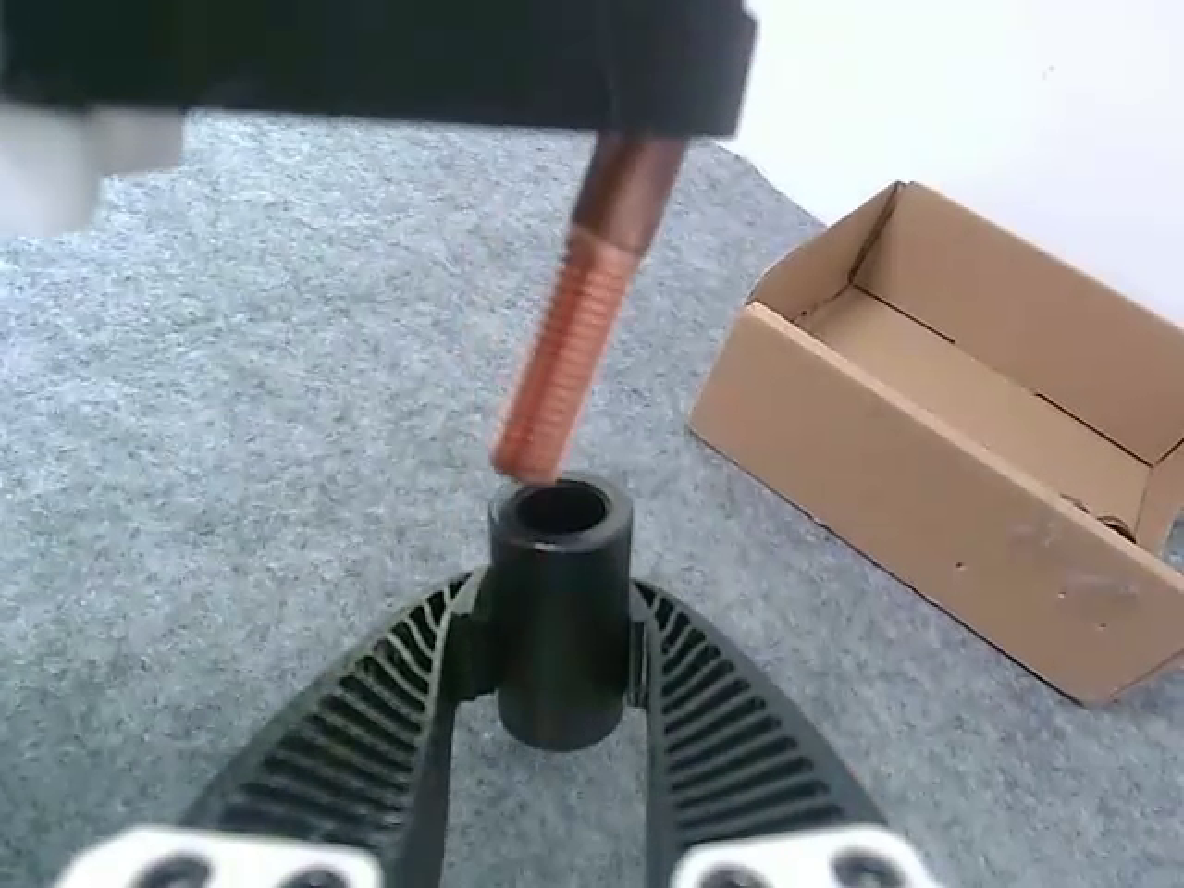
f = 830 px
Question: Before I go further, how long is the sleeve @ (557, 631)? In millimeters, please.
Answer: Roughly 39 millimeters.

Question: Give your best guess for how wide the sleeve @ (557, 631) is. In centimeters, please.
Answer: Roughly 2.1 centimeters.

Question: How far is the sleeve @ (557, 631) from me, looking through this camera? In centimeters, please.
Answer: Roughly 10.7 centimeters.

